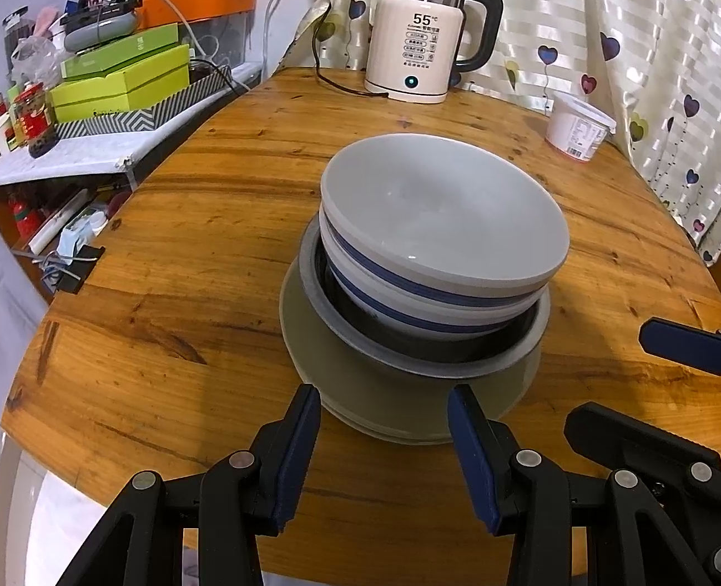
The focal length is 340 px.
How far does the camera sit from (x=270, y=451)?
0.08 m

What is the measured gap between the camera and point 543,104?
0.61m

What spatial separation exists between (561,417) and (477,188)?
0.487ft

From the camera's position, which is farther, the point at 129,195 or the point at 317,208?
the point at 129,195

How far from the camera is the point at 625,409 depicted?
179 millimetres

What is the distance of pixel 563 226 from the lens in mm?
130

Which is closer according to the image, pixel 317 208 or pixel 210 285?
pixel 210 285

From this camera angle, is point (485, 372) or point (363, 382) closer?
point (485, 372)

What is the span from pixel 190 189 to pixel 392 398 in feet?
0.90

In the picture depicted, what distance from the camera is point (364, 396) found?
0.15 metres

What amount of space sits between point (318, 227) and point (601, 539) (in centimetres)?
16.7

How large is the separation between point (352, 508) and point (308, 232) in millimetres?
137

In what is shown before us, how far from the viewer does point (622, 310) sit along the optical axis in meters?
0.24

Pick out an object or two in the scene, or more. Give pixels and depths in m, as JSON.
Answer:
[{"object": "white bowl", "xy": [441, 220], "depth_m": 0.157}, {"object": "blue-striped bowl", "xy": [411, 301], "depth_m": 0.116}, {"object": "dark grey-rimmed dish", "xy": [422, 362], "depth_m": 0.125}, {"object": "round wooden table", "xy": [189, 245], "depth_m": 0.243}, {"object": "white tub", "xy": [577, 126], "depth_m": 0.398}, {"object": "cream kettle", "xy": [422, 45], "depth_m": 0.410}]

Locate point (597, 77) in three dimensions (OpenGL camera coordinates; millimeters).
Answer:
(522, 498, -514)

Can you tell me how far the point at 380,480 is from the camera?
151mm

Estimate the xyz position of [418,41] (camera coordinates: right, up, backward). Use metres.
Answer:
(0.080, 0.378, -0.405)

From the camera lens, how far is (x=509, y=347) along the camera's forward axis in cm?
13.7
